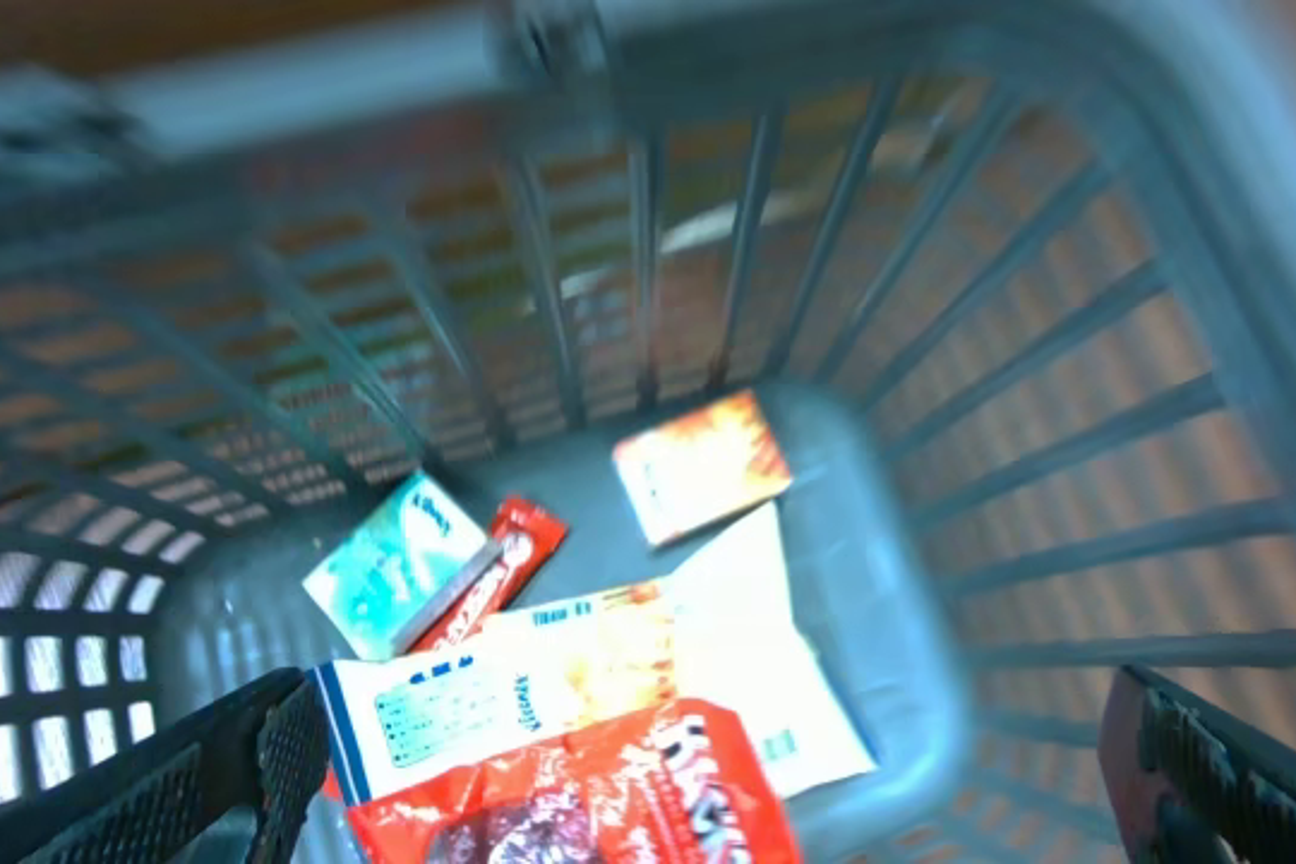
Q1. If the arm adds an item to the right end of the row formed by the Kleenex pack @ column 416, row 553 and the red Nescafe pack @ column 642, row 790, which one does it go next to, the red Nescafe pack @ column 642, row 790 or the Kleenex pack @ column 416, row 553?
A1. the red Nescafe pack

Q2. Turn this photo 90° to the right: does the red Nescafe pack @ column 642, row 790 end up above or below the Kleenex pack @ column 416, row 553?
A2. below

